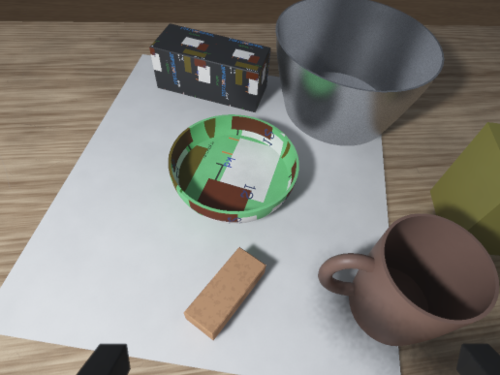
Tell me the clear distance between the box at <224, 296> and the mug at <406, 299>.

About 4.1 cm.

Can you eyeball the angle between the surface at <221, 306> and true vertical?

About 90°.

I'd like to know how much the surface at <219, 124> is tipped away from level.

About 83°.

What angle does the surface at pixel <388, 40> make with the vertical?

About 13°.

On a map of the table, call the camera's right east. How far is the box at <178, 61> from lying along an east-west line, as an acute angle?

About 16°.

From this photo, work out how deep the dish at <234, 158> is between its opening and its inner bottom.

About 2.1 cm.

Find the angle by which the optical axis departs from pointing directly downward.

About 37°.

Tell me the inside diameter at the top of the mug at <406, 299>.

About 6.7 cm.

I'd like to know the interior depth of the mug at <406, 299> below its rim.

About 7.3 cm.

